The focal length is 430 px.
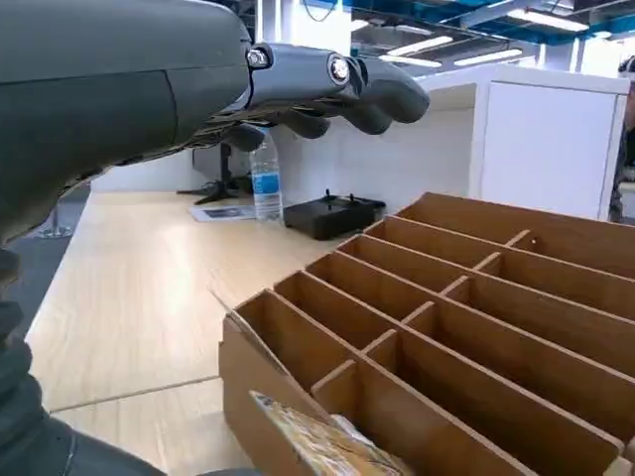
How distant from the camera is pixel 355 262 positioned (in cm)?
27.2

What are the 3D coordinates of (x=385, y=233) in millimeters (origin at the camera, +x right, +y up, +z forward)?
(49, 3, 307)

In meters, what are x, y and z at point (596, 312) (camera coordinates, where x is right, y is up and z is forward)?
(0.113, -0.030, 0.170)

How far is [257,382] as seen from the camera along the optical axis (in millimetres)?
222

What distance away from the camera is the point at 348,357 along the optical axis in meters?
0.199

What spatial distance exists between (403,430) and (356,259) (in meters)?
0.120

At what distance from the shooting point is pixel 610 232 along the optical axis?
0.682 feet

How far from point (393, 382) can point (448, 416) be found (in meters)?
0.028

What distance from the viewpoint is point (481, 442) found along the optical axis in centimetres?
14.0

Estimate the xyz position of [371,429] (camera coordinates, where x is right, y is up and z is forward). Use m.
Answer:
(0.024, -0.086, 0.188)

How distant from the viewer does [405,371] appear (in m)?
0.200

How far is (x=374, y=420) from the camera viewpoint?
186mm

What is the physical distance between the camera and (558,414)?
140 mm

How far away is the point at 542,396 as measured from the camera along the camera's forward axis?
6.59 inches
